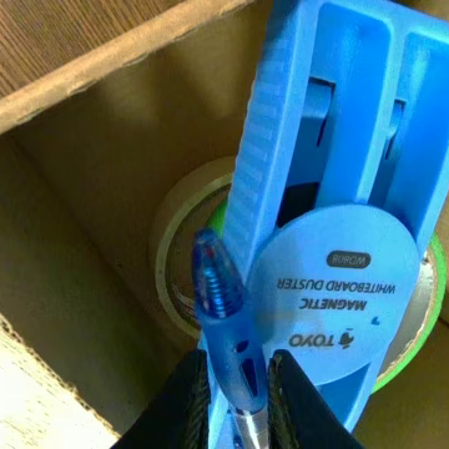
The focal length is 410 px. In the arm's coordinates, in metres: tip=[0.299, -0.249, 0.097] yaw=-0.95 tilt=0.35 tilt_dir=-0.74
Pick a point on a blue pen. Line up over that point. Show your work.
Blue pen: pixel (225, 313)
Going straight down, the gripper lands at: (240, 368)
Offset right in the image ≈ -0.004 m
Offset up in the image ≈ 0.019 m
Image right, in the arm's axes = (cos(yaw), sin(yaw)) = (cos(-0.95), sin(-0.95)) = (0.582, -0.813)
Image up, in the arm's axes = (-sin(yaw), cos(yaw)) = (0.813, 0.582)
Move = offset right × image right + offset up × image up = -0.004 × (0.582, -0.813) + 0.019 × (0.813, 0.582) = (0.013, 0.014) m
New position = tip + move = (0.299, -0.249) + (0.013, 0.014) = (0.312, -0.235) m
Length of the move = √(0.013² + 0.014²) = 0.019 m
Already lined up (within 0.02 m)? 0.019 < 0.02, so yes
